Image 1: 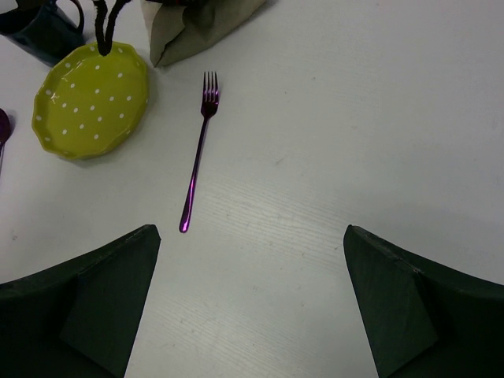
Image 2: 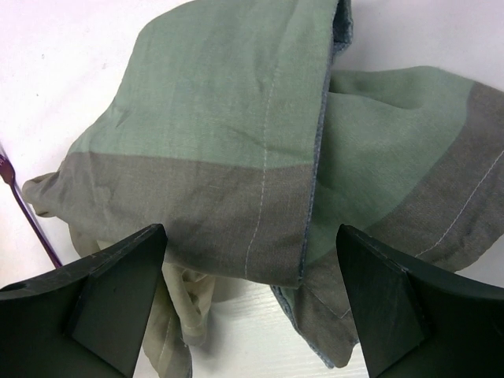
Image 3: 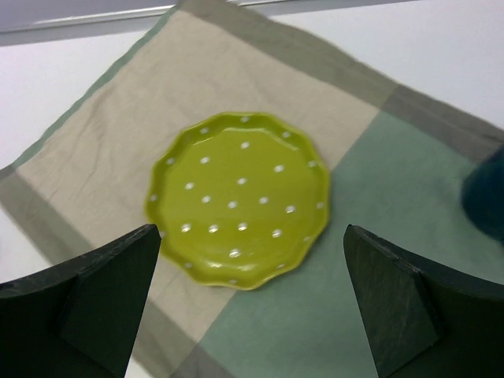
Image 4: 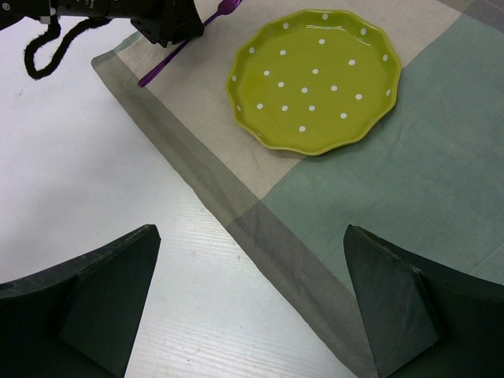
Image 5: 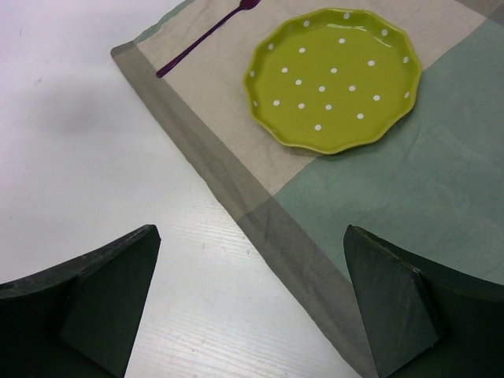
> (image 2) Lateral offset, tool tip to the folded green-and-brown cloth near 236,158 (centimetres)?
left 0.6
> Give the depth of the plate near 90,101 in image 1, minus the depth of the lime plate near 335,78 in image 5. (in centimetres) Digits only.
10.1
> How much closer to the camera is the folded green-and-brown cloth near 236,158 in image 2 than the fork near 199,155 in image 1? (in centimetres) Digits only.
25.6
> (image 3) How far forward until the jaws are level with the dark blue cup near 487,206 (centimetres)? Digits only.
8.1
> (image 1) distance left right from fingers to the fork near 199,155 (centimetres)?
left 6.5
